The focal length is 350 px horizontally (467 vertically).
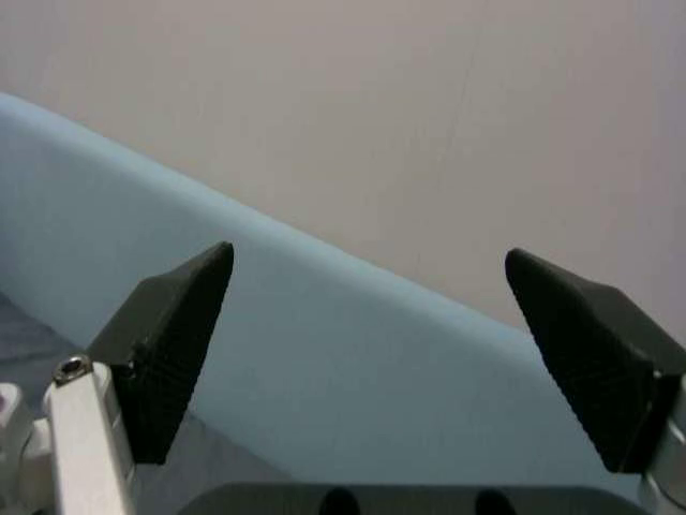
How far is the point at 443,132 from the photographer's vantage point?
75.8 centimetres

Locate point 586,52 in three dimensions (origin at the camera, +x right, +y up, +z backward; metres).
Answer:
(0.498, 0.317, -0.696)

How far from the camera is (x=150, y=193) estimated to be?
0.447m

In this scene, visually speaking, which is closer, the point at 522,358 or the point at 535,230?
the point at 522,358

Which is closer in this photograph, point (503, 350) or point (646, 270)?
point (503, 350)

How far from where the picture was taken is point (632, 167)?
704 millimetres

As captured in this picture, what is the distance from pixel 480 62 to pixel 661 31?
0.332 m

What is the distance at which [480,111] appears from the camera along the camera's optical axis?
0.742 meters

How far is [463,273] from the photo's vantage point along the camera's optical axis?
2.558ft

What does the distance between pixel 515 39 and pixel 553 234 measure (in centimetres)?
31.7

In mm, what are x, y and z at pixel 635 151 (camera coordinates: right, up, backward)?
(599, 167, -701)

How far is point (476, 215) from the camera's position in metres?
0.769

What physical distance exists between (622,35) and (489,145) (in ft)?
0.935

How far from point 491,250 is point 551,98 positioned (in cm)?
26.3

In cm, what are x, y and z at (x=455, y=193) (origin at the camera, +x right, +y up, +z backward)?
(25.5, 11.3, -77.1)

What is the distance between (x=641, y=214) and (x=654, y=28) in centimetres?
26.8

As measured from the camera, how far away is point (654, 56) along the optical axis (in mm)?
678

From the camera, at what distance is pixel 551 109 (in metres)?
0.720

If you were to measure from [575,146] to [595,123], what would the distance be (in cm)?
4.9

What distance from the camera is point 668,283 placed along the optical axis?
708mm
